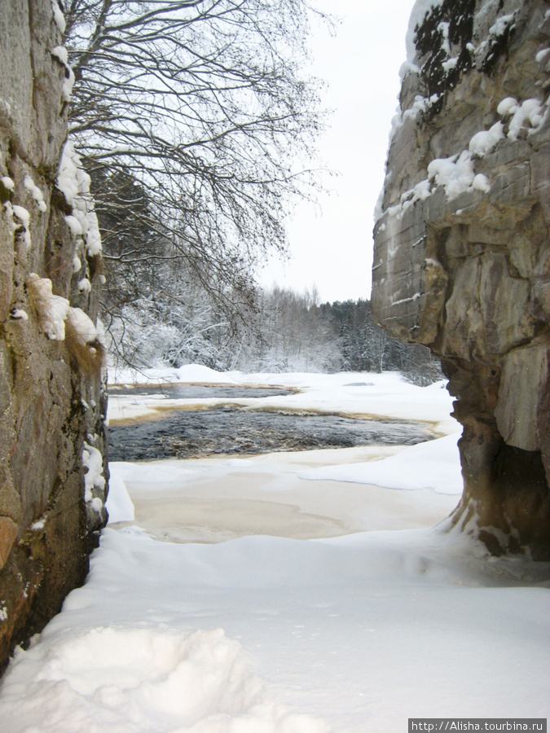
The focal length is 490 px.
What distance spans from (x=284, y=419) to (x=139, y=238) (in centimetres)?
940

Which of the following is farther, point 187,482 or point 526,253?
point 187,482

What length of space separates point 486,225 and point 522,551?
2766 millimetres

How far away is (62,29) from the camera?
298 cm

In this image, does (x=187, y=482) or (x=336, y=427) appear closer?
(x=187, y=482)

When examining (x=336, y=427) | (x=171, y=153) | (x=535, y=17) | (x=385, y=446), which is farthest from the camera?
(x=336, y=427)

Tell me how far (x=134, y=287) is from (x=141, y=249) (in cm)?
60

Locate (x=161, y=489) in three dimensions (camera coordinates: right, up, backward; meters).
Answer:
(-1.60, -1.73, -6.96)

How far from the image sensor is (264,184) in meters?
5.45

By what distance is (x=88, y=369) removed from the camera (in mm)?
3279

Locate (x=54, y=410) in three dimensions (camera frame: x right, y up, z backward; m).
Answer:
(-1.25, -0.25, -2.79)

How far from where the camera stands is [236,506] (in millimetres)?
6180

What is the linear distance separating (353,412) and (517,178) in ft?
42.1

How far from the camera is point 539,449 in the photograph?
3.20m

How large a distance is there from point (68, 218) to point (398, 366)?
42.3 m

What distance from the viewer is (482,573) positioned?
388cm

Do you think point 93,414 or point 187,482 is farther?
point 187,482

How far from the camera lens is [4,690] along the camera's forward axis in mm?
1742

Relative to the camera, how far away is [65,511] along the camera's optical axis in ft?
9.55

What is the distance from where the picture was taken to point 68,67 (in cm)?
304

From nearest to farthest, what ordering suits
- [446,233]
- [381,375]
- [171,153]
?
[446,233] → [171,153] → [381,375]

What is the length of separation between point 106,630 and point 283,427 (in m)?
11.2

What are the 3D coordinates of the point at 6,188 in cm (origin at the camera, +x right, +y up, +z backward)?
(-120, 79, -220)
